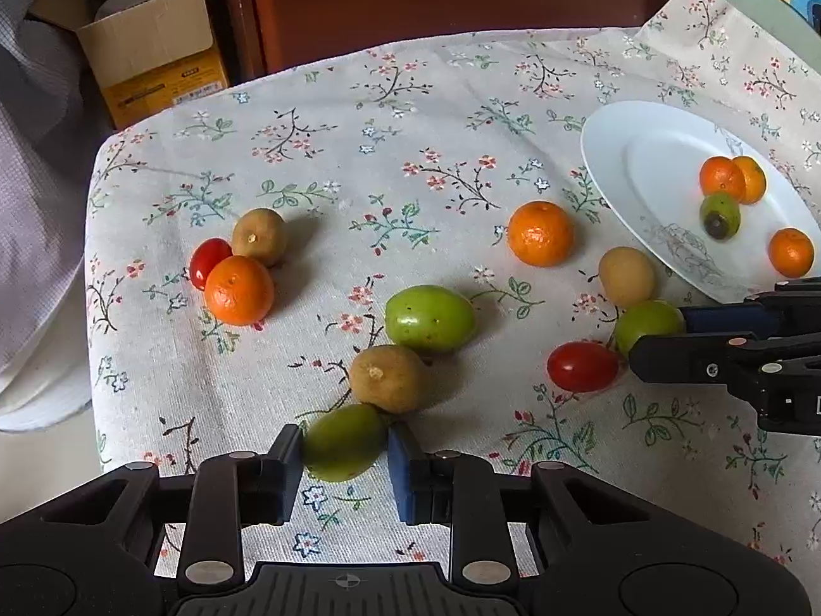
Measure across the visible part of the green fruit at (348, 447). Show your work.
Real size ~ 2.2 cm
Edges: (332, 411), (361, 474)
Apparent size = sqrt((361 - 332)**2 + (474 - 411)**2) = 69 px
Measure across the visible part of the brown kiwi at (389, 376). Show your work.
Real size ~ 2.8 cm
Edges: (352, 363), (425, 390)
Apparent size = sqrt((425 - 352)**2 + (390 - 363)**2) = 78 px
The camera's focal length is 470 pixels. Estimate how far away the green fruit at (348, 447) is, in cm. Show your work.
Depth = focal length * real size / apparent size = 470 * 2.2 / 69 = 15.0 cm
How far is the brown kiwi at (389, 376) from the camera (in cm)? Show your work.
Depth = focal length * real size / apparent size = 470 * 2.8 / 78 = 16.9 cm
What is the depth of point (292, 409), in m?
0.182
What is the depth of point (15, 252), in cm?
37.0
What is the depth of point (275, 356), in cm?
19.7
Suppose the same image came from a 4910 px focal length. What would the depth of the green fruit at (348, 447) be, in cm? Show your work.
Depth = focal length * real size / apparent size = 4910 * 2.2 / 69 = 156.6 cm
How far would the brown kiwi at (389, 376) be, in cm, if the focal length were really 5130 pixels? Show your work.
Depth = focal length * real size / apparent size = 5130 * 2.8 / 78 = 184.2 cm
